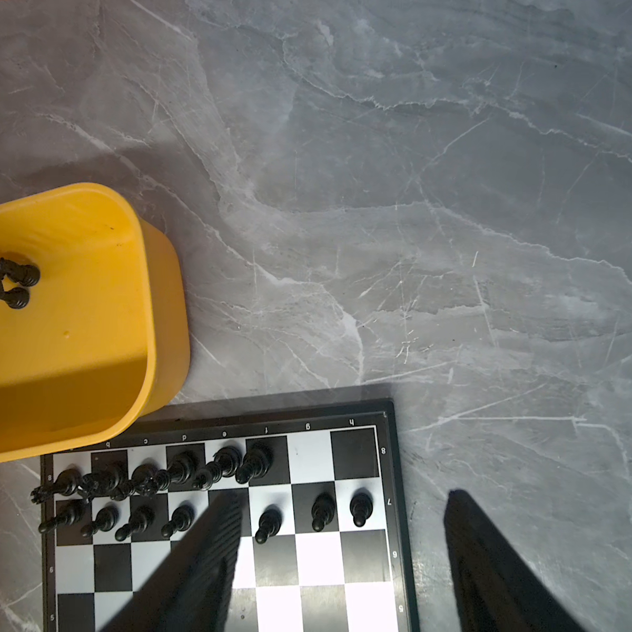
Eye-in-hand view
In a mirror-image copy of the picture, is the black chessman seen at [140, 519] farther right than the black pawn seen at [270, 521]? Answer: yes
If someone crossed the black chessman seen at [140, 519] over to the gripper's opposite side, would it move left or right as seen by the camera? Answer: right
